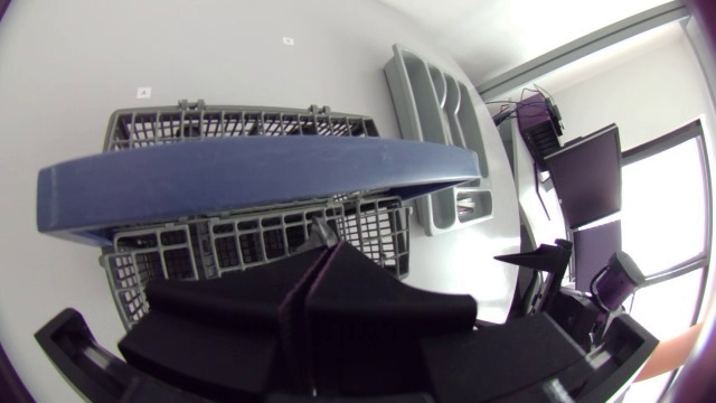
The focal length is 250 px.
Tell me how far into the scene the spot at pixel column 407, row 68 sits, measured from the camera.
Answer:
48.8 centimetres
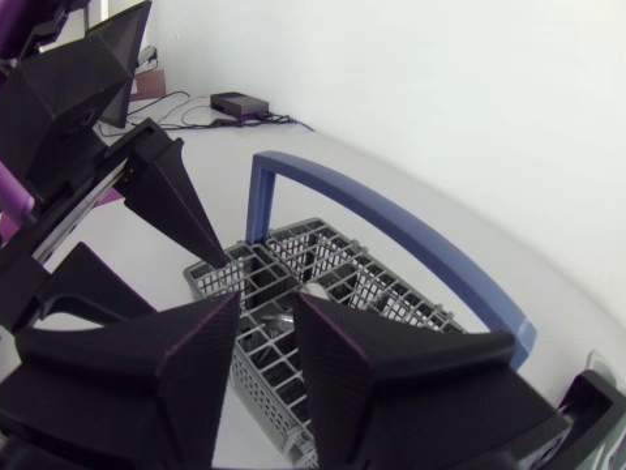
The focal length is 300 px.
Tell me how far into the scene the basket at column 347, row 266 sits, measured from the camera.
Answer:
25.1 centimetres
